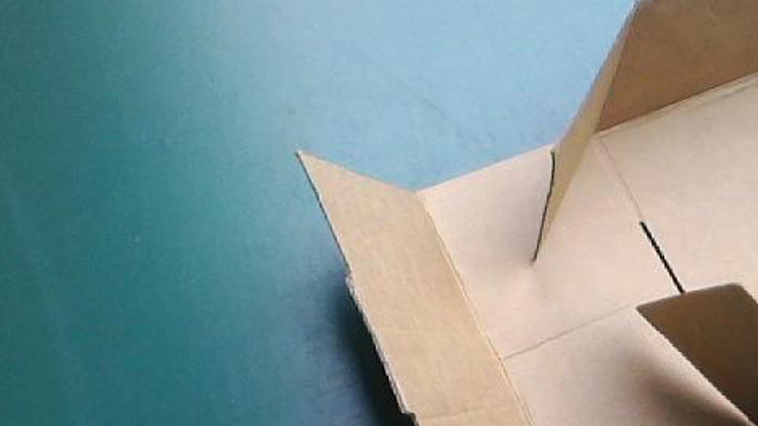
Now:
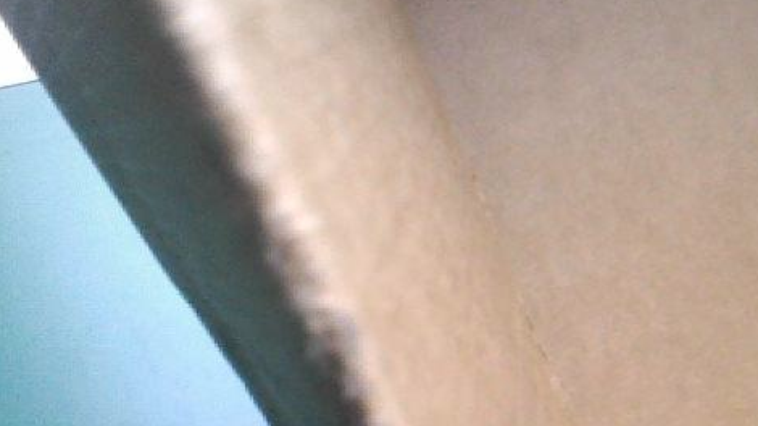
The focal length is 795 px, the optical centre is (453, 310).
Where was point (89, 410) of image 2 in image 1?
[465, 73]
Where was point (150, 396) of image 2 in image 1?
[513, 69]
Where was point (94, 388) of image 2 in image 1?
[468, 55]
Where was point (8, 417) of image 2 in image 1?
[404, 68]
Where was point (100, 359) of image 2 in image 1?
[472, 32]
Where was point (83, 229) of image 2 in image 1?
out of view
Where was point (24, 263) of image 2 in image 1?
out of view
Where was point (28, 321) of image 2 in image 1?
out of view
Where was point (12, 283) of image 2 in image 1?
out of view
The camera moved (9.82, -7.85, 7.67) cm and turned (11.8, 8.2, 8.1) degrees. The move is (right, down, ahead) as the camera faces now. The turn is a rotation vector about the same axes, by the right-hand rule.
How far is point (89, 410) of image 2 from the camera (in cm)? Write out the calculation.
Match in image 1: (465, 73)
Lens distortion: small
Without the rotation = (465, 73) rotated by (-11.8, -8.2, -8.1) degrees = (331, 250)
Parallax in x = 331 - 89 = 242 px
Pixels from centre = 331 - 453 = -122 px
Depth = (focal length * move right - pixels from centre * move ahead) / parallax = (795 * 9.82 - (-122) * 7.67) / 242 = (7806.9 - (-935.74)) / 242 = 8742.64 / 242 = 36.1 cm
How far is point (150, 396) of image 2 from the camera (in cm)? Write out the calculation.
Match in image 1: (513, 69)
Lens distortion: small
Without the rotation = (513, 69) rotated by (-11.8, -8.2, -8.1) degrees = (377, 241)
Parallax in x = 377 - 150 = 227 px
Pixels from centre = 377 - 453 = -76 px
Depth = (focal length * move right - pixels from centre * move ahead) / parallax = (795 * 9.82 - (-76) * 7.67) / 227 = (7806.9 - (-582.92)) / 227 = 8389.82 / 227 = 37.0 cm
